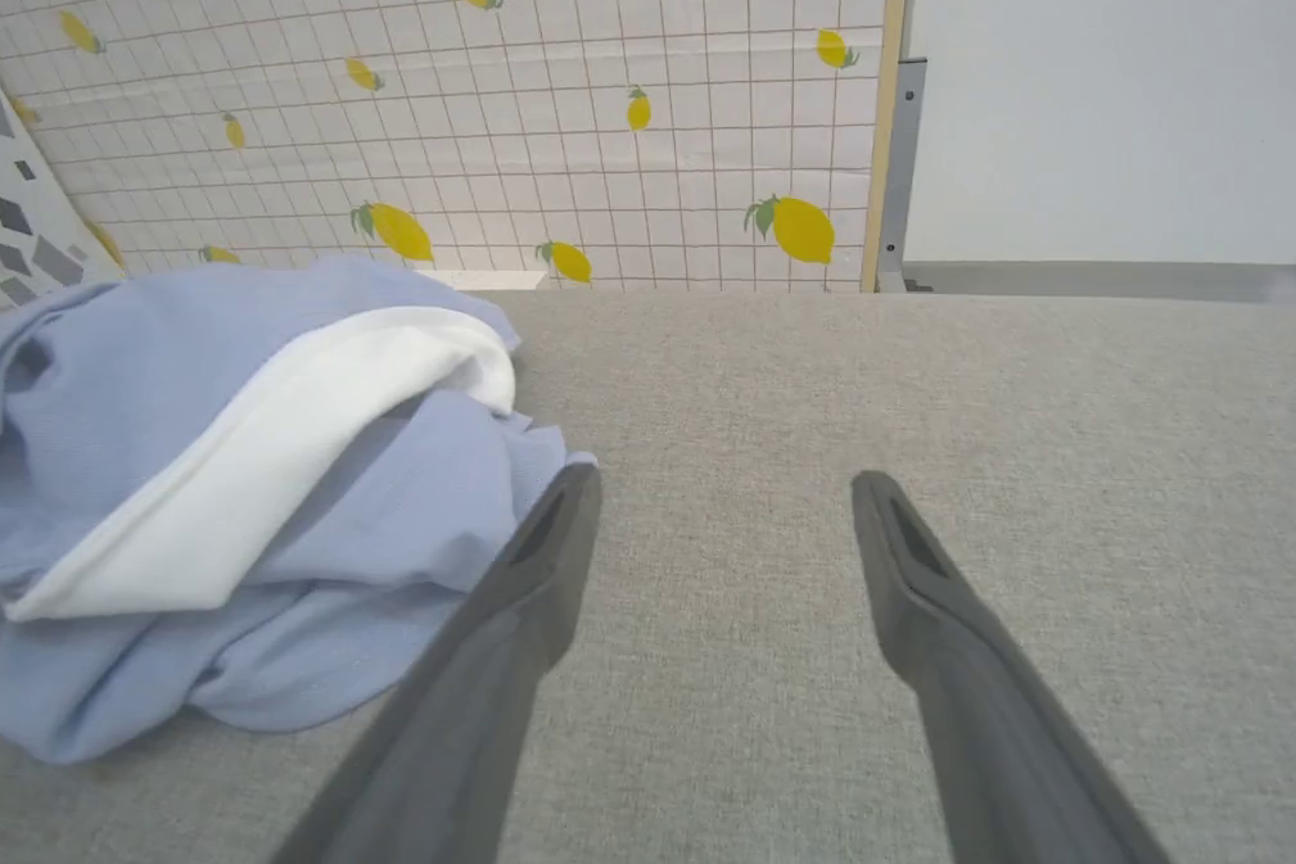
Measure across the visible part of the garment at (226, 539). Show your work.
Physical size: about 14.2 cm
Opposite edges: (187, 271), (254, 728)
Apparent size = sqrt((254 - 187)^2 + (728 - 271)^2) = 462 px
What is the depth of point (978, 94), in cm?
86.6
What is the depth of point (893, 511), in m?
0.10
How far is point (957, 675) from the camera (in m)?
0.07
